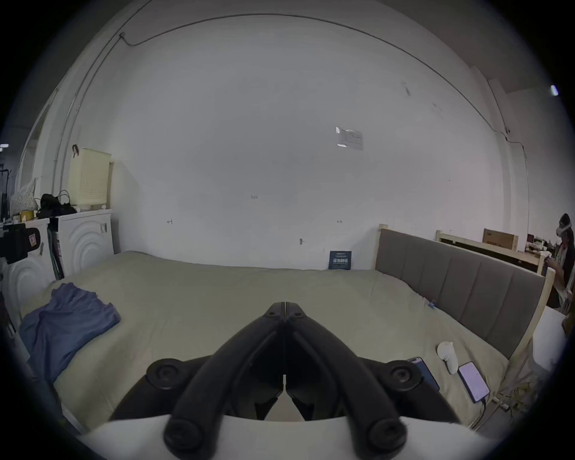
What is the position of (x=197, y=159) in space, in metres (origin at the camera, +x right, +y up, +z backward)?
(-0.631, 0.495, -1.020)

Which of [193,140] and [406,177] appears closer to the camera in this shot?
[193,140]

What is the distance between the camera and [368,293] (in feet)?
2.489

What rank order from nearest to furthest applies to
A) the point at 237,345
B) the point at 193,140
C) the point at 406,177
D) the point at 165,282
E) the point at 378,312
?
1. the point at 237,345
2. the point at 378,312
3. the point at 165,282
4. the point at 193,140
5. the point at 406,177

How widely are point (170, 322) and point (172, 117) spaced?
54.65 inches

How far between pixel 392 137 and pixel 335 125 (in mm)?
537

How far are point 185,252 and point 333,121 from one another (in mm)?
1463

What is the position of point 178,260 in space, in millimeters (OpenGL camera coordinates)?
(-826, -226, -1102)

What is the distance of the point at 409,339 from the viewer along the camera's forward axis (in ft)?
1.318

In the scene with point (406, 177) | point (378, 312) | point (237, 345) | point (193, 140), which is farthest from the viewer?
point (406, 177)

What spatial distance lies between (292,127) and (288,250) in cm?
86.9

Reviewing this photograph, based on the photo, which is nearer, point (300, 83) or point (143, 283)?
point (143, 283)

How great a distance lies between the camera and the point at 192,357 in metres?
0.328

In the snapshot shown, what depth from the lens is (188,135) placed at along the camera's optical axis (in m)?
0.982

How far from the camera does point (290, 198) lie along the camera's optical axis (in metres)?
1.127

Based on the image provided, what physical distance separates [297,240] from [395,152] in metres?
1.121

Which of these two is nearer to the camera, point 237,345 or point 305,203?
point 237,345

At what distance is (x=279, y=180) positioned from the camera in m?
1.104

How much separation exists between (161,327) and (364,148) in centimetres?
155.9

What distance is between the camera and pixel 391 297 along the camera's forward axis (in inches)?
26.82

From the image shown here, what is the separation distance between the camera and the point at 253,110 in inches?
39.74

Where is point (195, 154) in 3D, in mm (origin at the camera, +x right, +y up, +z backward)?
(-653, 539, -1012)

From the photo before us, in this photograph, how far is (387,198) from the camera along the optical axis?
120.3cm
